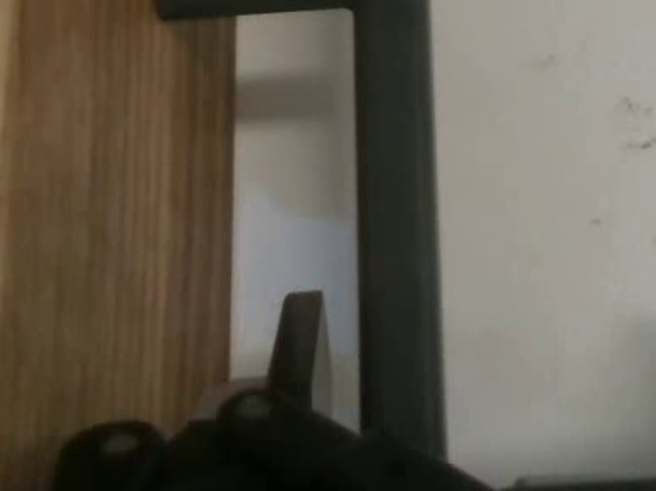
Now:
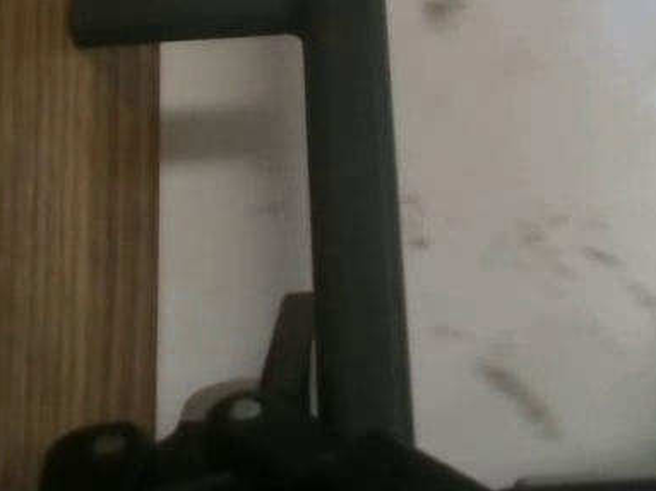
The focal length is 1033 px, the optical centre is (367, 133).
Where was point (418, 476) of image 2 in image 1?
on the gripper
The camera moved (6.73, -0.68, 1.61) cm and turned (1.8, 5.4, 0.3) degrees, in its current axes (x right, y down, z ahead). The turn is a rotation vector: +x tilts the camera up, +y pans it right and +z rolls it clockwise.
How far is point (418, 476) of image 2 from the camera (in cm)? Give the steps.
Match in image 1: it moves with the camera, so can't triangulate
Depth ≈ 10.5 cm
